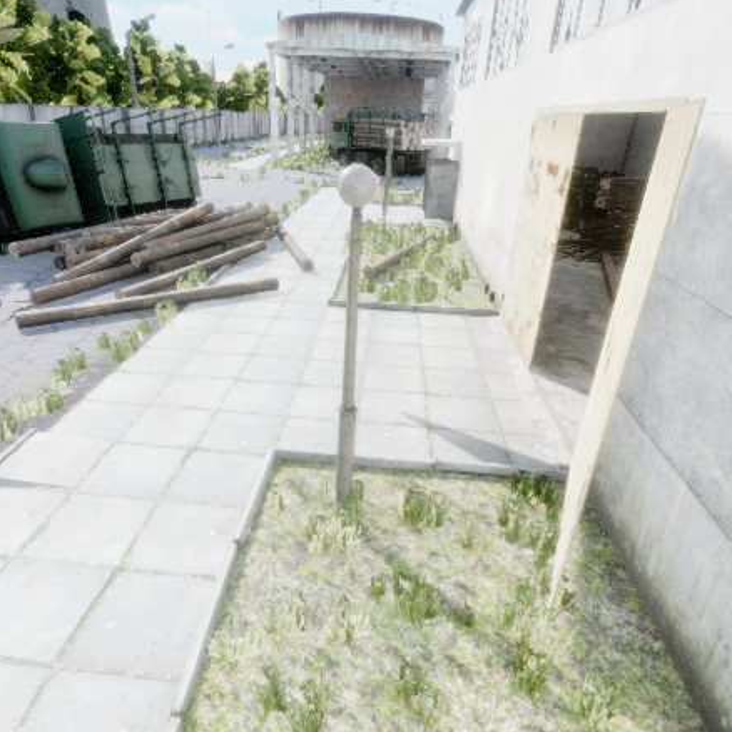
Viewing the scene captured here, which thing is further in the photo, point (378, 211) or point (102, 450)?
point (378, 211)

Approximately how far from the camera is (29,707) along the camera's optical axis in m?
3.60

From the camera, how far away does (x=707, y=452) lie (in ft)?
13.6

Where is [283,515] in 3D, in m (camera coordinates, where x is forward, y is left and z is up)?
(5.61, 0.89, -1.60)

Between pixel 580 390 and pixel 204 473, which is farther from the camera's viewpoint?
pixel 580 390

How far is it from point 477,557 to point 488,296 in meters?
9.10

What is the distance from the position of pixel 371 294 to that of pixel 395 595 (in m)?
9.33

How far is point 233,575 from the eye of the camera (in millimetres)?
4816

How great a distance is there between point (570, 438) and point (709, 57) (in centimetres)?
435

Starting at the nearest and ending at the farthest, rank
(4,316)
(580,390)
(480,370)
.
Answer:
(580,390)
(480,370)
(4,316)

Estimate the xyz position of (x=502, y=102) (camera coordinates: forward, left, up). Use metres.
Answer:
(13.75, -3.35, 6.52)

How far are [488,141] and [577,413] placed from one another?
1013 cm

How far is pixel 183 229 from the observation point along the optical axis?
15.5 m

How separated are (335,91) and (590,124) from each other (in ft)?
133

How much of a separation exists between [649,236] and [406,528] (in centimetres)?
348

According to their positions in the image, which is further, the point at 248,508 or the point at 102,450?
the point at 102,450

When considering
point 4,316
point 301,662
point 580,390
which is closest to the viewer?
point 301,662

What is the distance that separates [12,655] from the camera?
3.92 m

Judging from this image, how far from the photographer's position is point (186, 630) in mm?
4251

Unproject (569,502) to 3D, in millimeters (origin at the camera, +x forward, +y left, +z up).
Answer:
(5134, -1925, -1307)

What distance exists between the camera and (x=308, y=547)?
17.1 ft

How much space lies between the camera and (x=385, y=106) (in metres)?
59.4

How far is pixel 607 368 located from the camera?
4.54m
